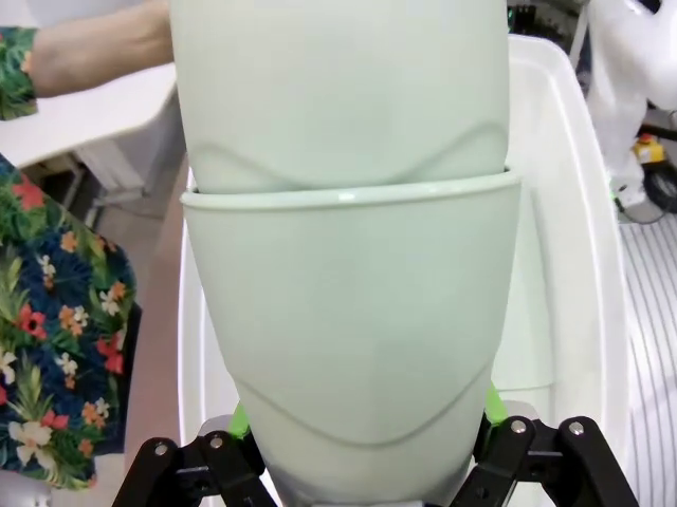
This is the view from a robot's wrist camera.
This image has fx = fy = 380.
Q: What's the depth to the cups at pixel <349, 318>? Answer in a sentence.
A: I'd estimate 2.5 inches.
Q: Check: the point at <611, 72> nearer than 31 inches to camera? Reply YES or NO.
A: YES
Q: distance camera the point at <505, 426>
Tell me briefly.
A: Depth: 3.6 inches.
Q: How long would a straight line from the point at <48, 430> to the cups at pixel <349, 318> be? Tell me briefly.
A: About 20.4 inches, straight-line.
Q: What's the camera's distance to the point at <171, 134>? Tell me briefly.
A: About 84.4 inches from the camera.
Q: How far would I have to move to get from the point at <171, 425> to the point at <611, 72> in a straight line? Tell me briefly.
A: About 32.1 inches.
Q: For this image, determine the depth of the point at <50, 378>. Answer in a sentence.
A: The depth is 14.5 inches.
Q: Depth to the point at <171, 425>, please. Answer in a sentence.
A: That's 16.5 inches.
